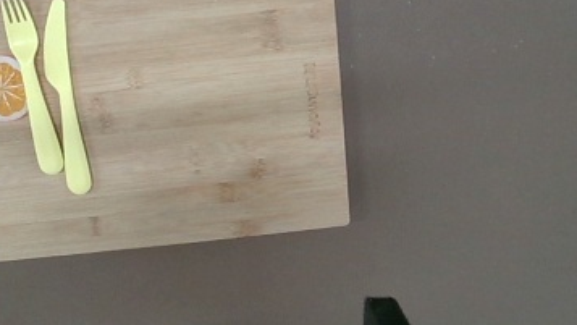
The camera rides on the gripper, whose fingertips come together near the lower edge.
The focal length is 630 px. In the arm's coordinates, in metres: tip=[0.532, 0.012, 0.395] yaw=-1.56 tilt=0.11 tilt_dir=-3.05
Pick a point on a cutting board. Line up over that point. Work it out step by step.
Cutting board: at (206, 75)
Spot straight below the gripper: (204, 59)
Gap right in the image ~ 0.002 m
Gap up in the image ~ -0.014 m
Image right, in the arm's axes = (cos(yaw), sin(yaw)) = (cos(-1.56), sin(-1.56)) = (0.011, -1.000)
Image up, in the arm's axes = (-sin(yaw), cos(yaw)) = (1.000, 0.011)
Move = gap right * image right + gap up * image up = 0.002 * (0.011, -1.000) + (-0.014) * (1.000, 0.011) = (-0.014, -0.002) m
Target = tip + move = (0.532, 0.012) + (-0.014, -0.002) = (0.518, 0.010) m
Distance to move = sqrt((-0.014)**2 + (-0.002)**2) = 0.014 m
Lined up already (within 0.02 m)? 0.014 < 0.02, so yes
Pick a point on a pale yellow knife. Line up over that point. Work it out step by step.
Pale yellow knife: at (55, 36)
Spot straight below the gripper: (204, 59)
Gap right in the image ~ -0.126 m
Gap up in the image ~ 0.023 m
Image right, in the arm's axes = (cos(yaw), sin(yaw)) = (cos(-1.56), sin(-1.56)) = (0.011, -1.000)
Image up, in the arm's axes = (-sin(yaw), cos(yaw)) = (1.000, 0.011)
Move = gap right * image right + gap up * image up = -0.126 * (0.011, -1.000) + 0.023 * (1.000, 0.011) = (0.022, 0.126) m
Target = tip + move = (0.532, 0.012) + (0.022, 0.126) = (0.554, 0.138) m
Distance to move = sqrt(0.022**2 + 0.126**2) = 0.128 m
Lined up already (within 0.02 m)? 0.128 >= 0.02, so no
